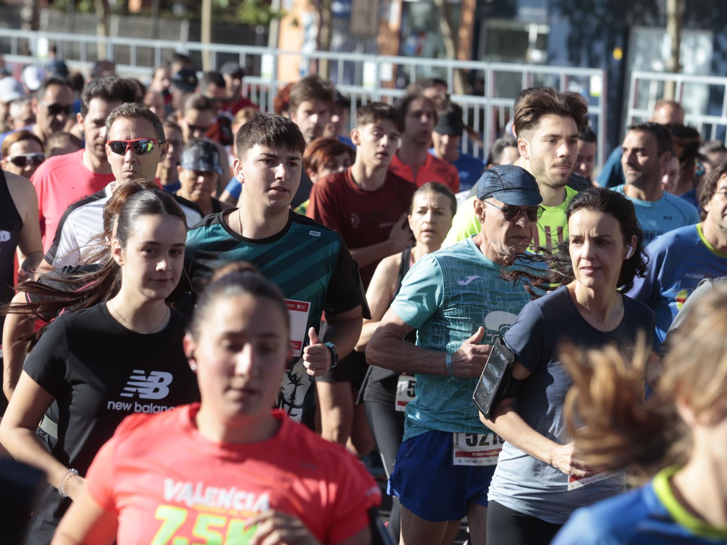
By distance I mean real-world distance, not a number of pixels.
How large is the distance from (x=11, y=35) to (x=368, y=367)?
2014 centimetres

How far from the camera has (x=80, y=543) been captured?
203 inches

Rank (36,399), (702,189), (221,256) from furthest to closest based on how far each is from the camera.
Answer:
1. (702,189)
2. (221,256)
3. (36,399)

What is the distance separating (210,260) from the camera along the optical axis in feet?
27.7

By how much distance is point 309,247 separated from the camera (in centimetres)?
862

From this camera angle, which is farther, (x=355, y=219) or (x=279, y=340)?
(x=355, y=219)

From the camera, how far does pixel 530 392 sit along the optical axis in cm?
745

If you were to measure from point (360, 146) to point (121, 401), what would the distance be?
22.6 feet

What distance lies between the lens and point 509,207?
350 inches

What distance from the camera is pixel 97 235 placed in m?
8.85

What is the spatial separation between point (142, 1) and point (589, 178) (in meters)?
60.2

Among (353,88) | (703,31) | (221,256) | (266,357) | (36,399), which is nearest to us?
(266,357)

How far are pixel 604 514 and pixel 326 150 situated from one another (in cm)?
1139

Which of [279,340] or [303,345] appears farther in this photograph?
[303,345]

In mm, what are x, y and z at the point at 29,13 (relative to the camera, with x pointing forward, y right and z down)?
(54267, -8420, -6512)

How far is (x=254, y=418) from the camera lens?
16.6 ft

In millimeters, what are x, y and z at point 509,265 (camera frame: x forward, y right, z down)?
(8803, 597, -27)

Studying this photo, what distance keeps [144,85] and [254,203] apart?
27.5ft

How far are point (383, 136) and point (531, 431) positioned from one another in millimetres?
6441

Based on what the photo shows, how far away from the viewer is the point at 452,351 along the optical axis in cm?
886

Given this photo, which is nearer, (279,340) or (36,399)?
(279,340)

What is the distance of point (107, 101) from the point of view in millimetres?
12659

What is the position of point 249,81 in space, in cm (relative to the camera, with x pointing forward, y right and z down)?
(2905, -154, -257)
